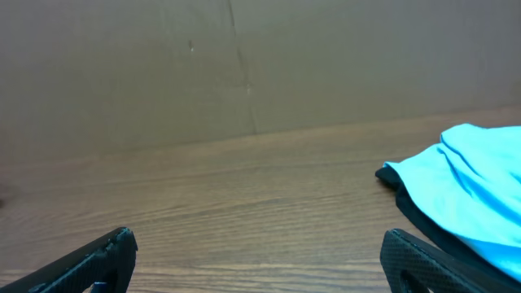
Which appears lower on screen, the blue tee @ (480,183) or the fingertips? The fingertips are lower in the image.
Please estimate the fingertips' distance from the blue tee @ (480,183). Estimated at 360 mm.
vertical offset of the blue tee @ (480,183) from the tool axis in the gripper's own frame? Move the gripper 107 mm down.
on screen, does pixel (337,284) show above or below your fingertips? Pixel (337,284) appears below the fingertips in the picture.
